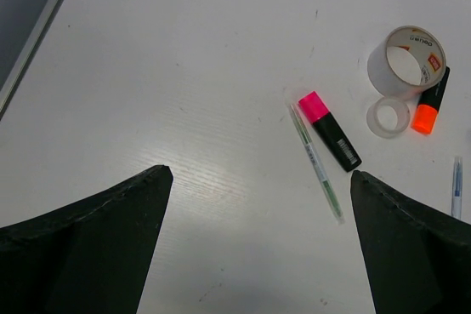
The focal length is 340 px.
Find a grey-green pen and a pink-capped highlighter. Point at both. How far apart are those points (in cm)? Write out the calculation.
Grey-green pen: pixel (299, 124), depth ≈ 40.0 cm
Pink-capped highlighter: pixel (314, 109), depth ≈ 39.7 cm
Offset in the image plane ≈ 2.5 cm
Depth offset = 40.0 − 39.7 = 0.3 cm
Distance = √(offset in the image plane² + depth offset²) = √(2.5² + 0.3²) = 2.5 cm
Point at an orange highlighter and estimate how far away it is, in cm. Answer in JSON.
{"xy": [429, 103], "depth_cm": 42.9}
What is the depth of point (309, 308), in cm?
36.0
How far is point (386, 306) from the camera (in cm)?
10.2
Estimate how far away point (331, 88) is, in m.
0.424
